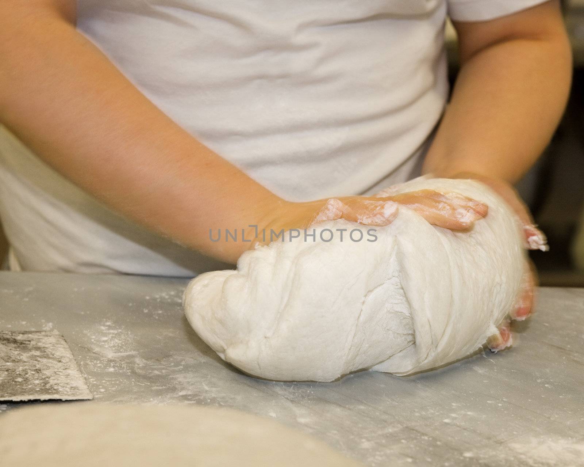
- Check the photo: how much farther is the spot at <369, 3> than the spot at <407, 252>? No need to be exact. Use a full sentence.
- How much farther the spot at <369, 3> is than the spot at <407, 252> from the camera: 201 millimeters.
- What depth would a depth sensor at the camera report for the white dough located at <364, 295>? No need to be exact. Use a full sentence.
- Looking through the camera, the white dough located at <364, 295> is about 768 millimeters away.
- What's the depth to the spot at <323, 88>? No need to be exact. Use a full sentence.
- The range from the camera to the spot at <323, 88> is 991 millimeters.
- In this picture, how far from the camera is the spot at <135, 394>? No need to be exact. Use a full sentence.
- The distance between the lens and the spot at <135, 394> is 762 millimeters.
